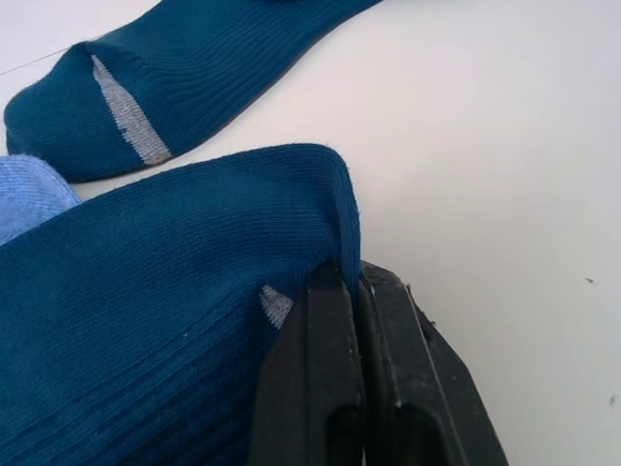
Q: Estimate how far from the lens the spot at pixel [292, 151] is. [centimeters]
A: around 10.7 centimeters
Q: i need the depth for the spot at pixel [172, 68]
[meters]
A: around 0.148 meters
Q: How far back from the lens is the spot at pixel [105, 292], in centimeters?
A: around 9.5 centimeters
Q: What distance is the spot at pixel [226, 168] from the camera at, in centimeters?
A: around 11.2 centimeters
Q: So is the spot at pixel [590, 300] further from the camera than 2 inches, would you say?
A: yes
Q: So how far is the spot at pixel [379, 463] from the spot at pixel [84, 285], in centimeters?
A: around 7.4 centimeters
